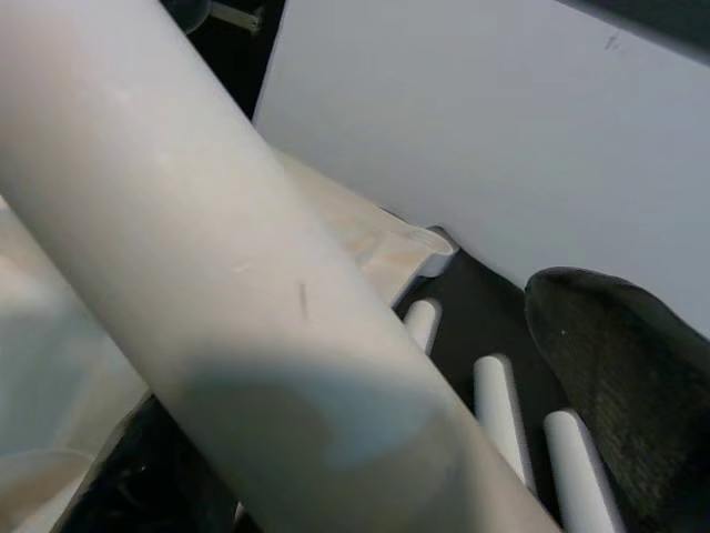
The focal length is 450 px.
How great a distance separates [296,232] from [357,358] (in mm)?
19

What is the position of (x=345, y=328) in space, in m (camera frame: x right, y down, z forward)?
(-0.001, 0.009, 0.062)

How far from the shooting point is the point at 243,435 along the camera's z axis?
60 millimetres

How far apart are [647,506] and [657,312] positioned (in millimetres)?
29

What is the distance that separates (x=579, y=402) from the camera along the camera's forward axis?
0.078 meters

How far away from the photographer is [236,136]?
6.7cm

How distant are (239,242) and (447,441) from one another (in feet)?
0.134

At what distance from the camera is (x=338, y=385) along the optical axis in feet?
0.197

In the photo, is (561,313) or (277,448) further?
(561,313)

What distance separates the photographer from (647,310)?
0.237 ft

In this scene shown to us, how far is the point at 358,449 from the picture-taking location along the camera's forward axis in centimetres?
6.0

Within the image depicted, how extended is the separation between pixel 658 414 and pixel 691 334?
1.5 cm

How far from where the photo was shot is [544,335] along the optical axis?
0.090m

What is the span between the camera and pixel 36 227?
0.198ft

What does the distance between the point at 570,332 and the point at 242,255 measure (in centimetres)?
5.9

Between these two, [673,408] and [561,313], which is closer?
[673,408]

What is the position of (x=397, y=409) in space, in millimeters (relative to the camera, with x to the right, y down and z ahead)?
(6, 21, 63)

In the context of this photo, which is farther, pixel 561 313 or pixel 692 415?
pixel 561 313

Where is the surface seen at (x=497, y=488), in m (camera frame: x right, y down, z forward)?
(0.021, 0.034, 0.066)

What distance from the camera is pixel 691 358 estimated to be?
2.39 inches

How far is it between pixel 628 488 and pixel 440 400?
0.032 m
